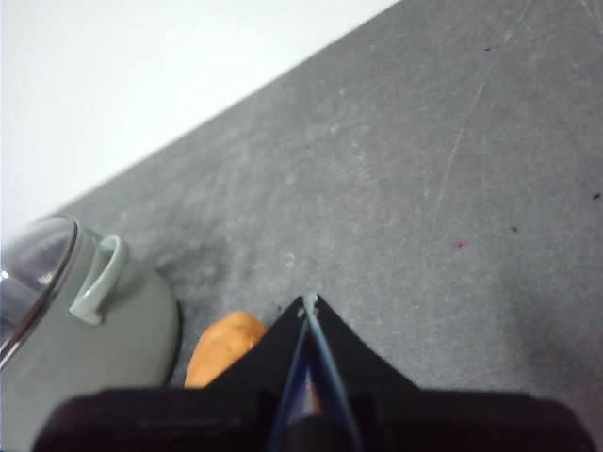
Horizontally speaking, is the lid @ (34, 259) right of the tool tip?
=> no
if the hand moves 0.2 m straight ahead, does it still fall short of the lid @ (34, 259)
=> yes
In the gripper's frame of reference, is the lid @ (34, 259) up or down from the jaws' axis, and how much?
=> down 0.114 m
